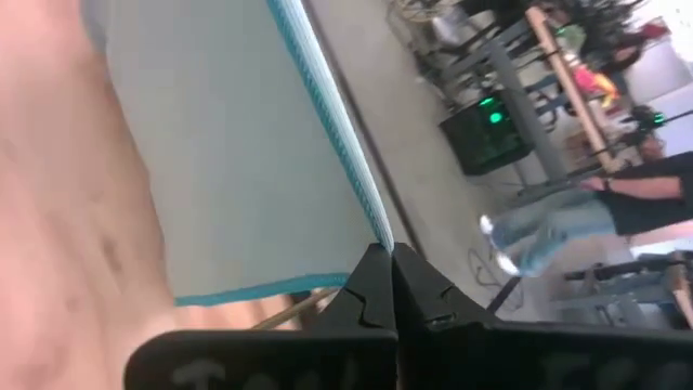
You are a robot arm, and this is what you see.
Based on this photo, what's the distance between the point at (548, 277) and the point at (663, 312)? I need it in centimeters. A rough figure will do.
75 centimeters
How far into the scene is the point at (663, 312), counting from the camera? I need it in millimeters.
2411 millimeters
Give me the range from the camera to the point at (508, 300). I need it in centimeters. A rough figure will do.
241 centimeters
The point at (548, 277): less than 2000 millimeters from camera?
no
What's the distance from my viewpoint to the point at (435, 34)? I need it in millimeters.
3023 millimeters
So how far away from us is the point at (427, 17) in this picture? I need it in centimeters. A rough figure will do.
302 centimeters
